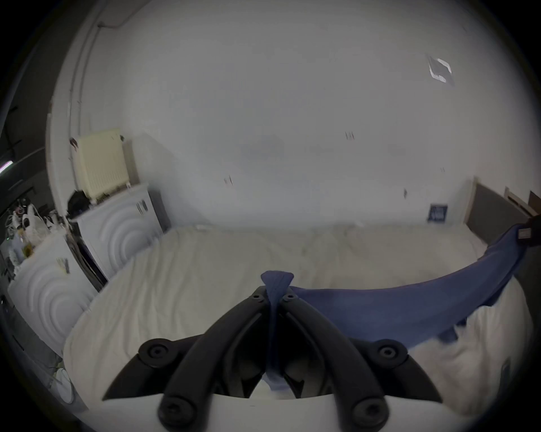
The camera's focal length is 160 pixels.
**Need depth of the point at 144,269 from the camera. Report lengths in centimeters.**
56.3 cm

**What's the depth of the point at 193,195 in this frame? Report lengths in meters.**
0.977 m

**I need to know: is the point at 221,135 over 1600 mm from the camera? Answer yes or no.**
no

